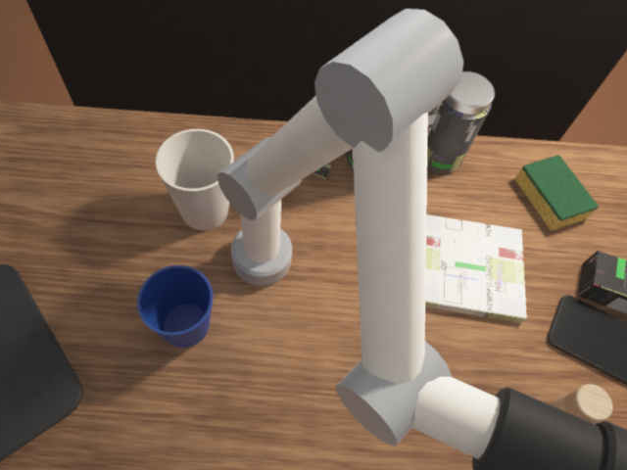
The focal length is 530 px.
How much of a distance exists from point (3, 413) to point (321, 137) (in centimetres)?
47.2

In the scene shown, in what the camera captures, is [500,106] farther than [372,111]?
Yes

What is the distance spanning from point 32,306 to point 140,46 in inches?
24.37

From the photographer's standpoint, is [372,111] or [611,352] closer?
[372,111]

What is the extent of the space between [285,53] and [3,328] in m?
0.708

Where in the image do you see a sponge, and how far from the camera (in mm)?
(555,192), 726 mm

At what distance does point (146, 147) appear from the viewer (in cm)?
75.4

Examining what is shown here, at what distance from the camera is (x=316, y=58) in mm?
1042

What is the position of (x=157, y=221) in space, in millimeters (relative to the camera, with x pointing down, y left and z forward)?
(-18, 209, 695)

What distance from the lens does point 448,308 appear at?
660 millimetres

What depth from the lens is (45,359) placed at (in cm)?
58.5

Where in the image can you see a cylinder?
(586, 403)

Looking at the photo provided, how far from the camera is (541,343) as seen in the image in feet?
2.143

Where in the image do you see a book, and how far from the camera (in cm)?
[474, 269], 67.9 cm

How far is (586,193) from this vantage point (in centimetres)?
72.9

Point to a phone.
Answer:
[620, 351]

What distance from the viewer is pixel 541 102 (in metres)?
1.127

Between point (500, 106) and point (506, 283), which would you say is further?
point (500, 106)

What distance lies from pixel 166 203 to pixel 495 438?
51.3cm

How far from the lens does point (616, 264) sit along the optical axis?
67.1 centimetres

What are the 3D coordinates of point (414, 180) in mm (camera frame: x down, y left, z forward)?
(-32, -59, 313)
